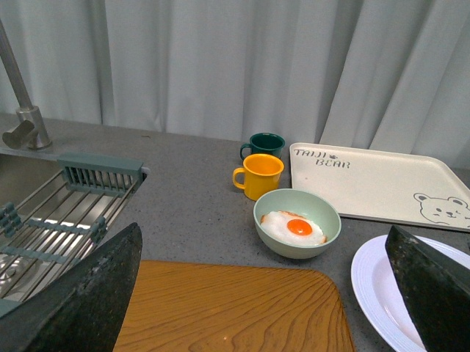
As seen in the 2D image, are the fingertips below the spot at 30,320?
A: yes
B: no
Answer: B
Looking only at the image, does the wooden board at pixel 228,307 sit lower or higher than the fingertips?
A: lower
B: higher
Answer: A
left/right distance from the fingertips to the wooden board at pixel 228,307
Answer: left: 1.7 cm
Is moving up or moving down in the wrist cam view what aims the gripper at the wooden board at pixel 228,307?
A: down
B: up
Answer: A
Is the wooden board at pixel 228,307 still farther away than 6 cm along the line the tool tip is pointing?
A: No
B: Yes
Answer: B
